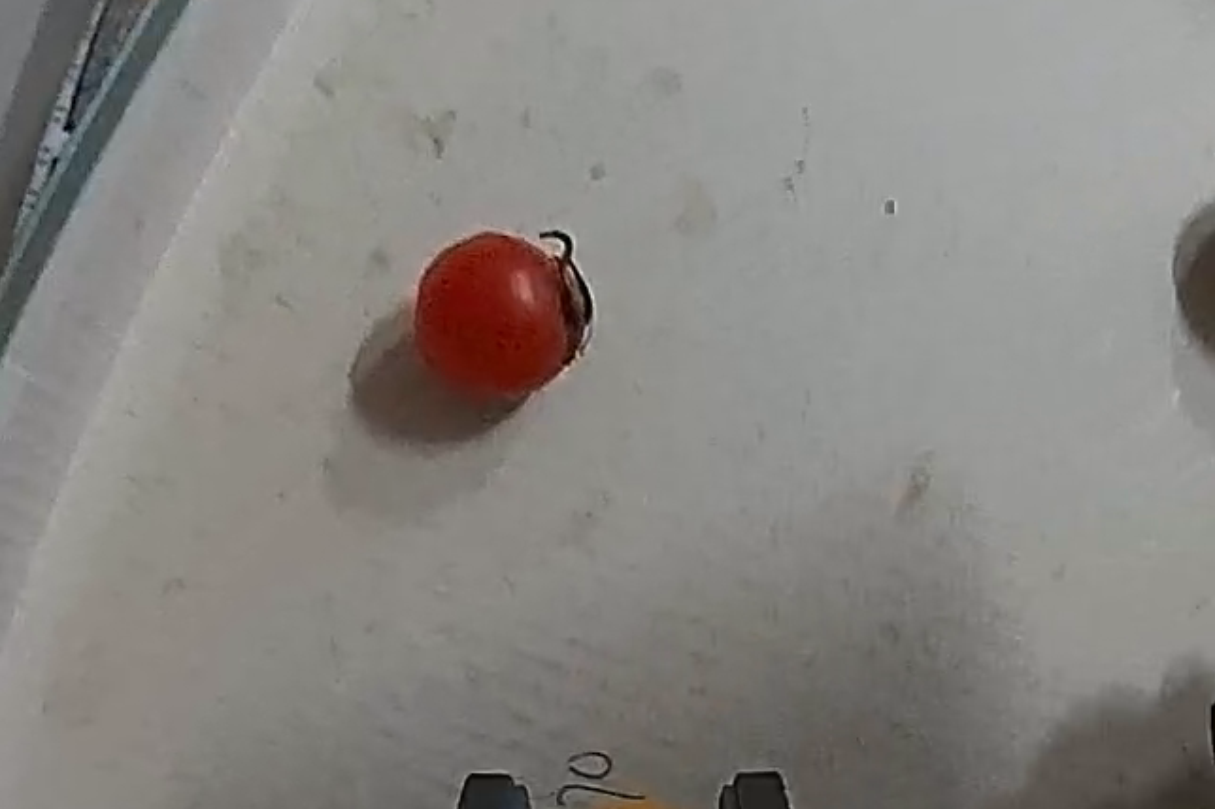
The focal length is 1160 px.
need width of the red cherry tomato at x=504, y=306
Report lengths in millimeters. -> roughly 22 millimetres
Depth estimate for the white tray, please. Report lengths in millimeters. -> roughly 168 millimetres
